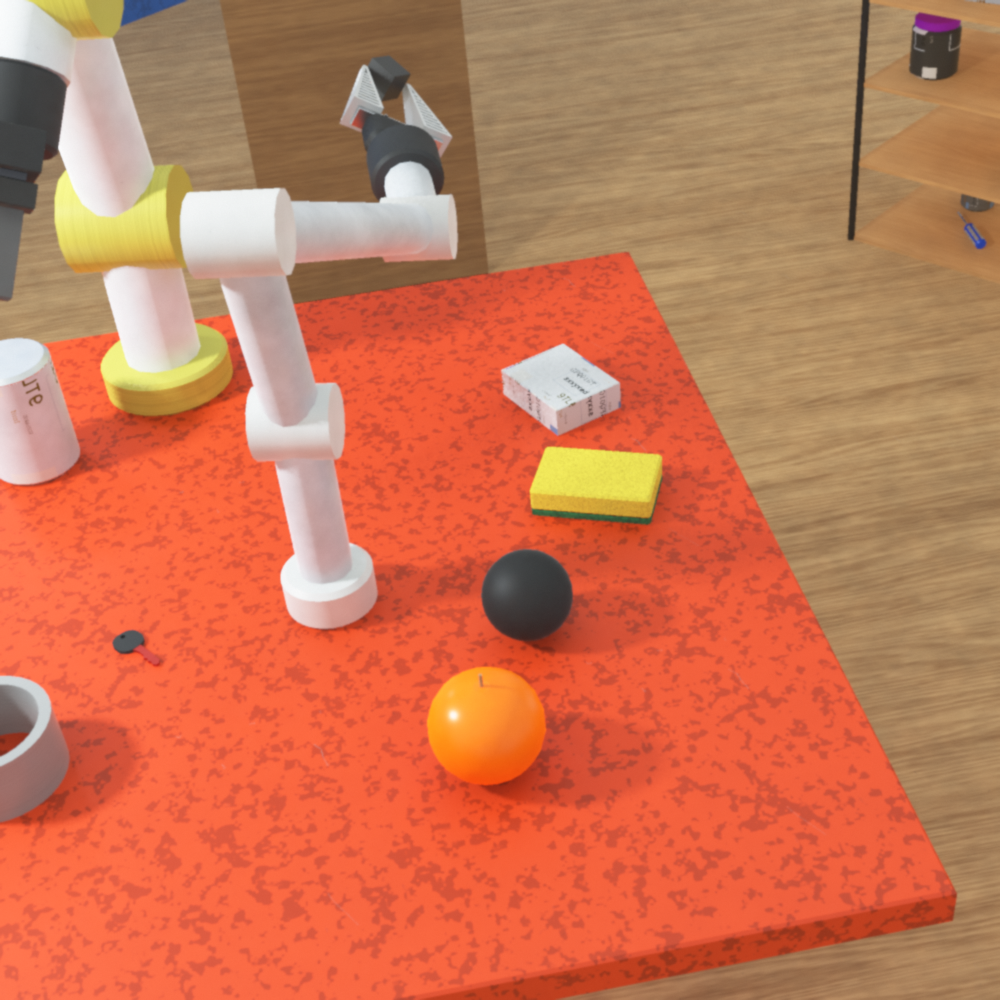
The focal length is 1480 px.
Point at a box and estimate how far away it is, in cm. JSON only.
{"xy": [561, 389], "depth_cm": 129.8}
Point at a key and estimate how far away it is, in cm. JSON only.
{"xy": [132, 645], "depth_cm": 111.5}
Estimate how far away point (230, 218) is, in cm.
88.4
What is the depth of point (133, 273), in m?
1.304
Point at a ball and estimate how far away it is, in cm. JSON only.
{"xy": [527, 595], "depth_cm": 104.3}
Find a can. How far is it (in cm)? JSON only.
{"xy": [33, 416], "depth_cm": 125.8}
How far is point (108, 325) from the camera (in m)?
2.767
